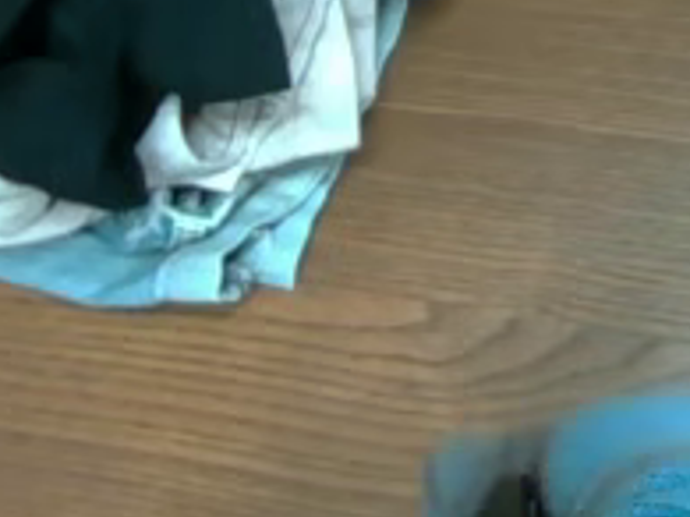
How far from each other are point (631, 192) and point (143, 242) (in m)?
0.211

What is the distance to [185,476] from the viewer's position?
526 mm

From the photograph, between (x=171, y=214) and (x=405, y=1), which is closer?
(x=171, y=214)

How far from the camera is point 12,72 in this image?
40.3 cm

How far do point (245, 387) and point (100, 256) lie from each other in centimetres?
8.5

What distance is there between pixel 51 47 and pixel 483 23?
0.683 feet

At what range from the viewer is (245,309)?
0.536 metres

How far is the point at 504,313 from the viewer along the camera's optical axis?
506mm

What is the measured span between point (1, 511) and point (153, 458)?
6.8 cm

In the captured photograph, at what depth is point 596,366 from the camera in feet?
1.610

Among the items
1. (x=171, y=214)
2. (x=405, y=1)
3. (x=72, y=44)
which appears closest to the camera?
(x=72, y=44)

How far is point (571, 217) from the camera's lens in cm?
50.8

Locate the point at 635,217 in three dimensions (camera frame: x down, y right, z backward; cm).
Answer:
(-1.7, 12.9, -50.0)

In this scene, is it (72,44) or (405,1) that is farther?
(405,1)

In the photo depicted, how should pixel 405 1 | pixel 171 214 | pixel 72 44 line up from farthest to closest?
pixel 405 1 > pixel 171 214 > pixel 72 44

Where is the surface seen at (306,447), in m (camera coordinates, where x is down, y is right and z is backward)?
(0.080, -0.014, -0.515)

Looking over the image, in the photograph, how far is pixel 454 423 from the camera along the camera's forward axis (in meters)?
0.501

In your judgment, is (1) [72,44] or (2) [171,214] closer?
(1) [72,44]

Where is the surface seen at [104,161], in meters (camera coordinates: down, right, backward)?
(-0.034, -0.080, -0.416)

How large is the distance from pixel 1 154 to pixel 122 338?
146 mm

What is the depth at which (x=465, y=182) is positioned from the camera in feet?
1.720

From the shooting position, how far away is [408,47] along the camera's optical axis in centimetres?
54.6

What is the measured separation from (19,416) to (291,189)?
6.13 inches
